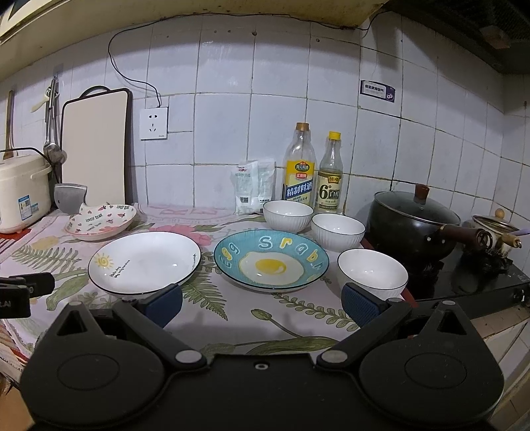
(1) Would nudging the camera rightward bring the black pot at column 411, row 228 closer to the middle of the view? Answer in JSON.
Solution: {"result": "yes"}
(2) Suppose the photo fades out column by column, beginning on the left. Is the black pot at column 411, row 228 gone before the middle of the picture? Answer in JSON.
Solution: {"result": "no"}
